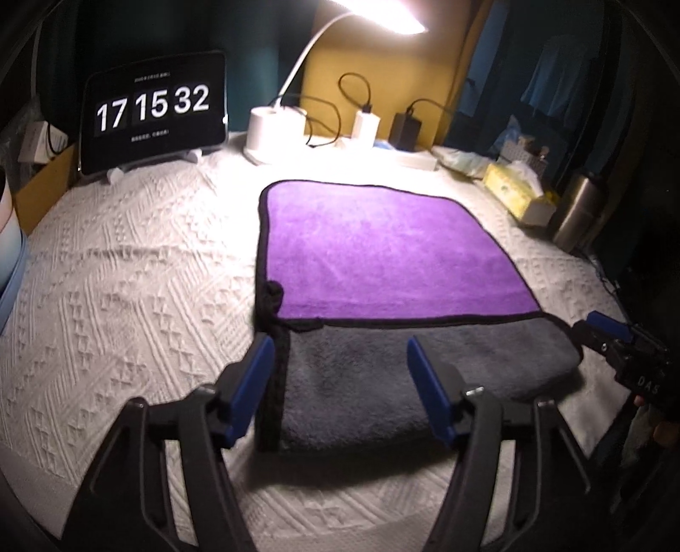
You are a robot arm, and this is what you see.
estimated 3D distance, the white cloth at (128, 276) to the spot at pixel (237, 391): 17 centimetres.
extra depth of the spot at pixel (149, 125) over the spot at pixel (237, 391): 19 centimetres.
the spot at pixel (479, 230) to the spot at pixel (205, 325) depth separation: 16 centimetres.
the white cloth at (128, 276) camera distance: 17 centimetres.
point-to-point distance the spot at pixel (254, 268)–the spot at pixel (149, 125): 31 centimetres.
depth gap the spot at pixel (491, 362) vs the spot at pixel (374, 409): 4 centimetres.
